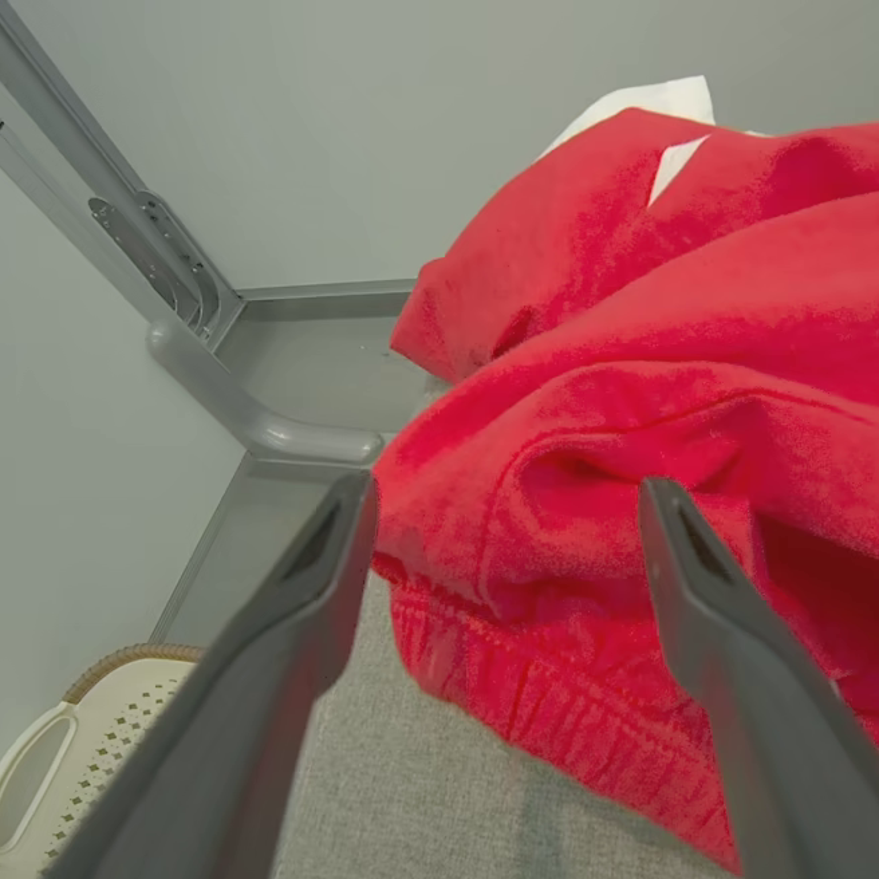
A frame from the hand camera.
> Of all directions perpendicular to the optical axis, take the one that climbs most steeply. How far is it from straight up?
43°
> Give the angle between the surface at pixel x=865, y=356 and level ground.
38°
